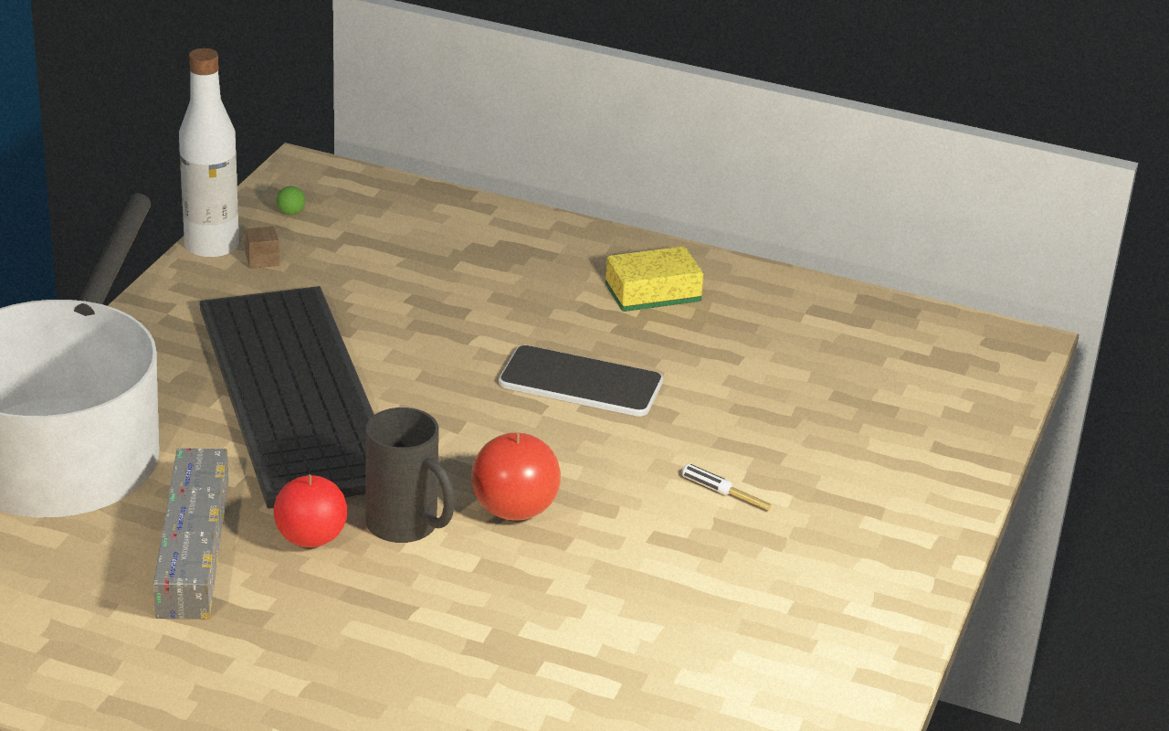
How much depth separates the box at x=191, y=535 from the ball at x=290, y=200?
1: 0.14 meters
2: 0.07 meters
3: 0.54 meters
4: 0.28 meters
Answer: 3: 0.54 meters
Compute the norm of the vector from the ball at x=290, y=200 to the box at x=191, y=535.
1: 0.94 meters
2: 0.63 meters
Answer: 2: 0.63 meters
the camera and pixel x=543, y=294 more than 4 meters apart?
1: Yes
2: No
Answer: 2: No
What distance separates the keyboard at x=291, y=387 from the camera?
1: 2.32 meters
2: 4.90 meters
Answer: 1: 2.32 meters
